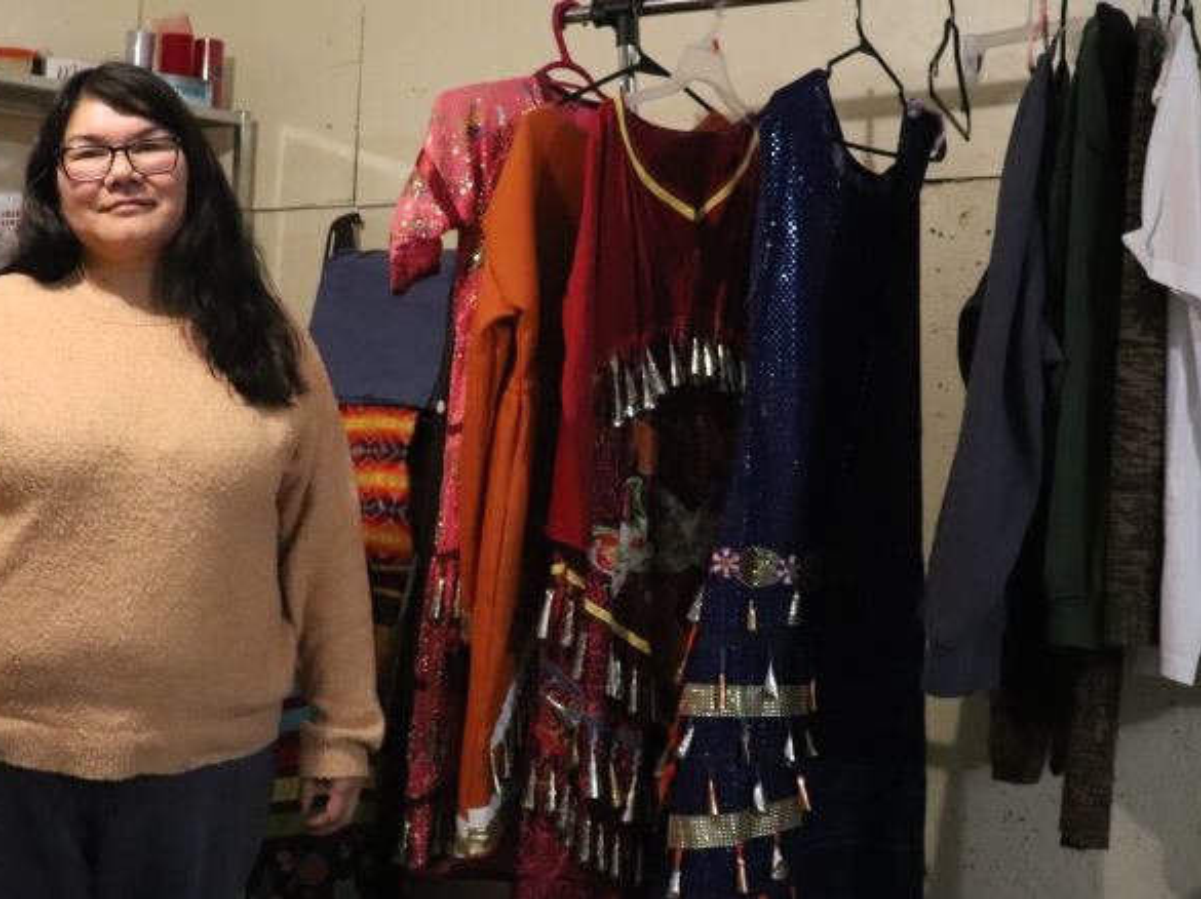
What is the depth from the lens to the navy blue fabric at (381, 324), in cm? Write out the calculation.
Edges: (381, 251), (381, 405)
Actual span parallel to the image plane ≈ 25.6 cm
Span in pixels = 405 - 251 = 154 px
Focal length ≈ 1440 px
Depth = focal length · actual span / span in pixels = 1440 · 25.6 / 154 = 239.4 cm
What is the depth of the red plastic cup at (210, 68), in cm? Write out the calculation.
Edges: (212, 36), (212, 107)
Actual span parallel to the image plane ≈ 14.1 cm
Span in pixels = 107 - 36 = 71 px
Depth = focal length · actual span / span in pixels = 1440 · 14.1 / 71 = 286.0 cm
